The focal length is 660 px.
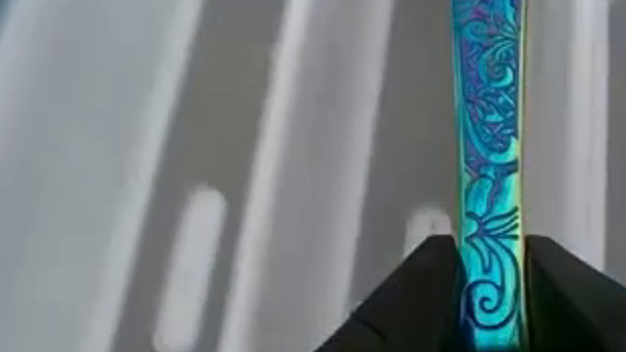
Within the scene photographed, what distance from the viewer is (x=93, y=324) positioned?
0.534 ft

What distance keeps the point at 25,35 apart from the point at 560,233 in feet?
0.396

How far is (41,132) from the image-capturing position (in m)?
0.148

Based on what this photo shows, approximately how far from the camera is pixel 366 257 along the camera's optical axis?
15.8 centimetres

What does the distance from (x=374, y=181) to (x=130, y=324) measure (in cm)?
6.8

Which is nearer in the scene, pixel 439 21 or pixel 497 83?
pixel 497 83

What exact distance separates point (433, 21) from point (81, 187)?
97mm

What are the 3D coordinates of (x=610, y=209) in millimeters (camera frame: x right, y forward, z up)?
(71, 148, -8)

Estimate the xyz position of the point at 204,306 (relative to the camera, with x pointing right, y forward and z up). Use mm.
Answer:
(-25, 165, -32)

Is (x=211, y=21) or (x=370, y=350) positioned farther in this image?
(x=211, y=21)

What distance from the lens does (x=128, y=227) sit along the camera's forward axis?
0.171 metres

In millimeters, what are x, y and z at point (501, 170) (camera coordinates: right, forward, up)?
(30, 100, 1)

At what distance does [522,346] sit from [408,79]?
0.096m

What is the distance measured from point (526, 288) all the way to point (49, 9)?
0.117 m

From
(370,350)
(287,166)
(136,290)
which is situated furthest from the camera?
(136,290)

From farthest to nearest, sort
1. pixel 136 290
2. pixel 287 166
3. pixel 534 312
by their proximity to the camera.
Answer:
pixel 136 290, pixel 287 166, pixel 534 312

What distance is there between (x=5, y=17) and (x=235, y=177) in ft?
0.206

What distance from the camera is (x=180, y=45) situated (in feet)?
0.608

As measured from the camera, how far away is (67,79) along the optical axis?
15.3 cm

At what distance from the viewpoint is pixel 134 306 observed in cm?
16.8

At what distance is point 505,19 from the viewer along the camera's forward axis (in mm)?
110

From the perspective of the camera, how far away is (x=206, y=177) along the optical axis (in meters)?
0.177

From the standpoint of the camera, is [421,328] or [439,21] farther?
[439,21]
